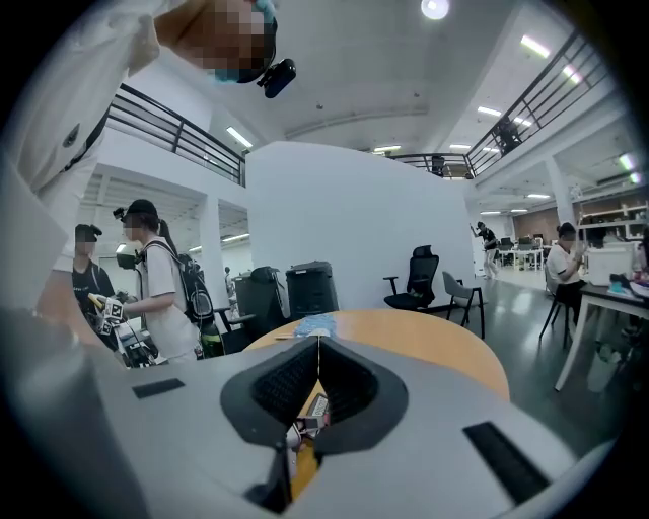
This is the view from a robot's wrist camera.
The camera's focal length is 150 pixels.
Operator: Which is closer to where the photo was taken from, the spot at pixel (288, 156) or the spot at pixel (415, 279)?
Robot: spot at pixel (415, 279)
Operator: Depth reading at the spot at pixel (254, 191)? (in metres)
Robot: 2.54
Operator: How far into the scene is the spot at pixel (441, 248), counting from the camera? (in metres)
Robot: 2.04
